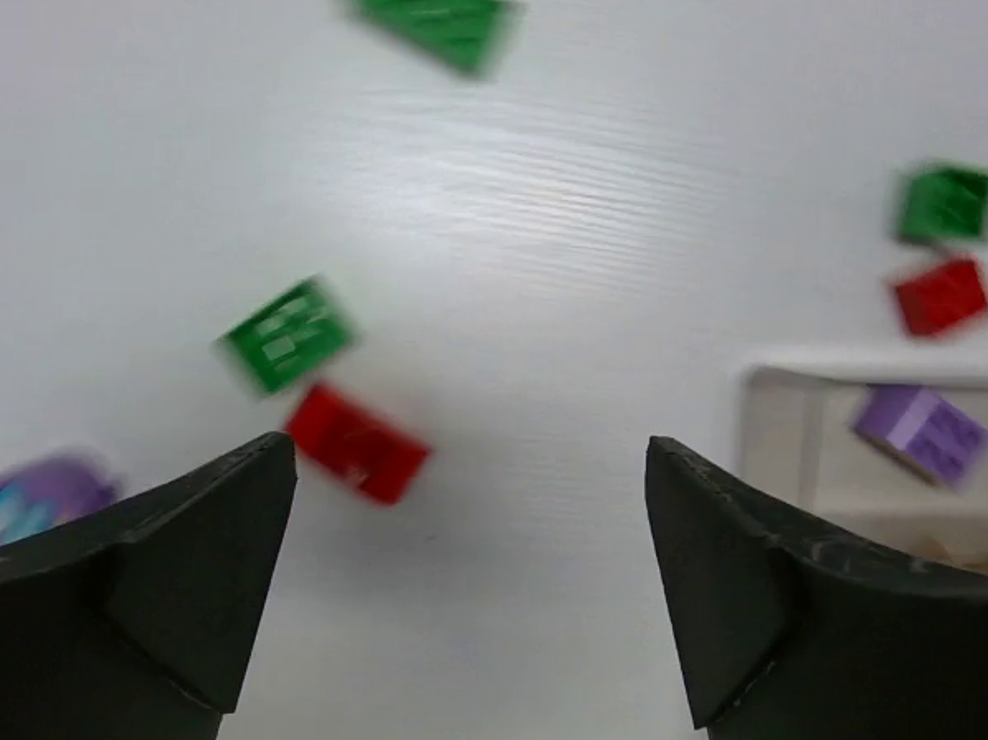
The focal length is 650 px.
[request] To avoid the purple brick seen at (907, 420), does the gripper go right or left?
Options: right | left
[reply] left
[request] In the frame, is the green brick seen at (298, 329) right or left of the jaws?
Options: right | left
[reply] left
